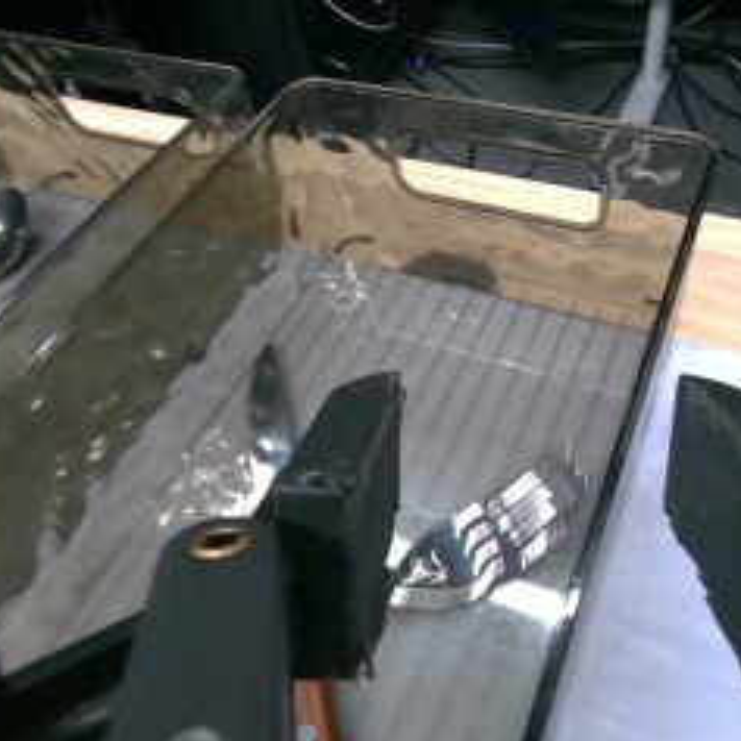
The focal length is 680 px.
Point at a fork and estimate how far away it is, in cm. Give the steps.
Position in the image: (489, 539)
Opposite edges: (469, 503), (512, 576)
Apparent size = √((512 − 469)² + (576 − 503)²) = 85 px
Real size ≈ 2.7 cm
Depth = focal length × real size ÷ apparent size = 680 × 2.7 ÷ 85 = 21.6 cm
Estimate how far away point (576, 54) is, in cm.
159.2
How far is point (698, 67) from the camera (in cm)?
153.6
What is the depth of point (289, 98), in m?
0.244
